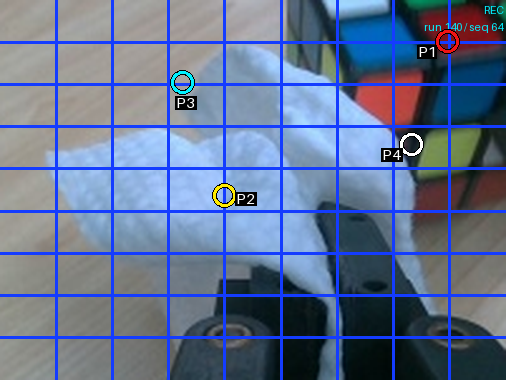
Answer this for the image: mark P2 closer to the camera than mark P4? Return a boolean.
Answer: true
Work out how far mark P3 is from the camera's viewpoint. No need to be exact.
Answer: 9 inches
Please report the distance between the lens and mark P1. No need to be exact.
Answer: 5 inches
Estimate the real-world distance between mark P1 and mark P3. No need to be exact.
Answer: 5 inches
